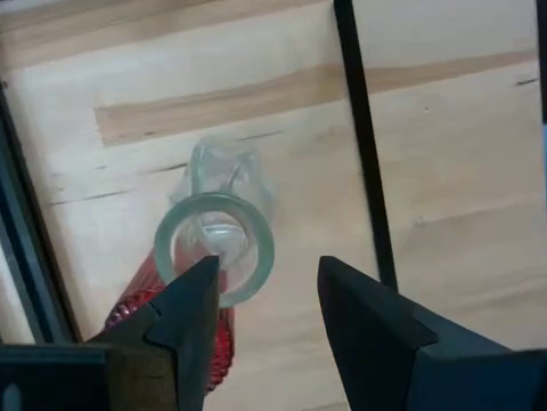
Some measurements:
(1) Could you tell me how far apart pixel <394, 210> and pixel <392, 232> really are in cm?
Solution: About 1.5 cm, straight-line.
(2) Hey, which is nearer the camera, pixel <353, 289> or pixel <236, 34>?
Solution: I'd say pixel <353, 289>.
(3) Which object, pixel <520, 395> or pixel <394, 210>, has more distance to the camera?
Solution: Pixel <394, 210> lies farther out.
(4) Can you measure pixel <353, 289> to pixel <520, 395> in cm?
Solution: Approximately 4.2 cm.
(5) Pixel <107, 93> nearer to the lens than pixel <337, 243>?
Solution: Yep
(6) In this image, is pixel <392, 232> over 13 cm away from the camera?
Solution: Yep
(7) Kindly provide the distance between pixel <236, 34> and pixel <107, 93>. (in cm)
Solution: Around 8.5 cm.
